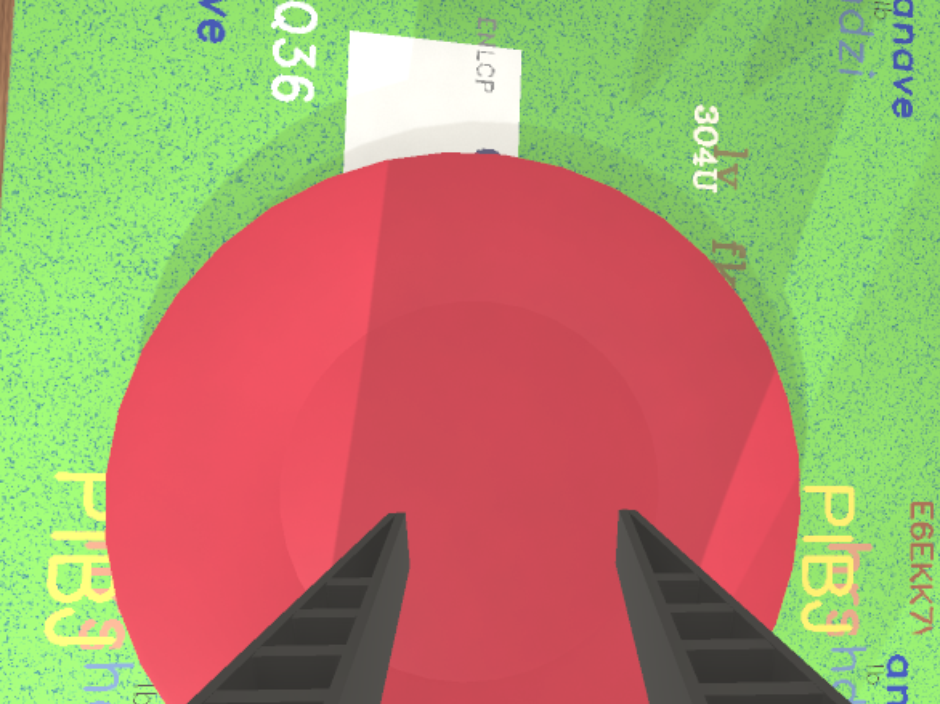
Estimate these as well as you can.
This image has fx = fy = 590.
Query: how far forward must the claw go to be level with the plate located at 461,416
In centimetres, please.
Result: Looking down the gripper's axis, the fingertips are behind the plate located at 461,416 by 12.6 cm.
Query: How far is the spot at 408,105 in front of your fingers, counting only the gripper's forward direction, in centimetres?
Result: In the pointing direction, the distance still to close between the jaws and the spot at 408,105 is 17.7 cm.
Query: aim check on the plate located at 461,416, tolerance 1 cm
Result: No.
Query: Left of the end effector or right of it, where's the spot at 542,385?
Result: With respect to the fingers, the spot at 542,385 is located on the right.
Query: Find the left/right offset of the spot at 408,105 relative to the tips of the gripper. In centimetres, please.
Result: With respect to the gripper tips, the lateral displacement of the spot at 408,105 is 4.2 cm to the left.
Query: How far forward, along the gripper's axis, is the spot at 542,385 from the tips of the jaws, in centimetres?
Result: The fingertips would draw level with the spot at 542,385 after a forward move of 13.5 cm.
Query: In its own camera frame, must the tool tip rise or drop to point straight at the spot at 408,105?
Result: To point straight at the spot at 408,105, the robot's hand shifts in its camera picture up.
